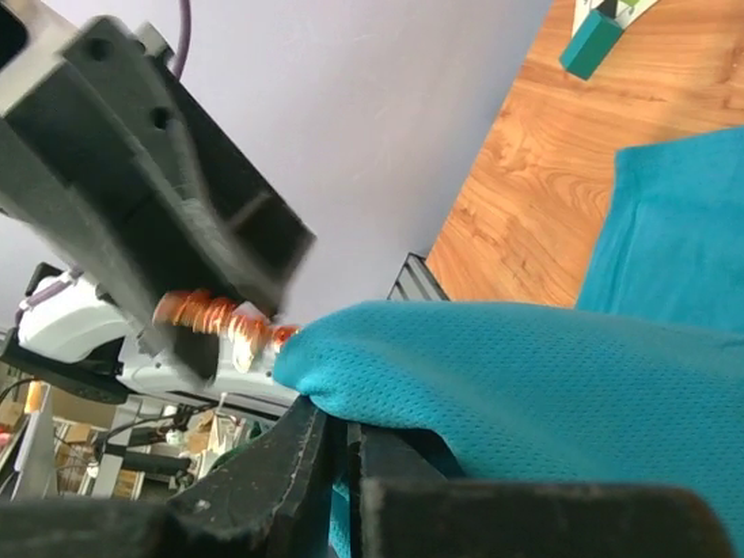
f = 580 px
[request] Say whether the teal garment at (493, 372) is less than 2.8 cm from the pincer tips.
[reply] no
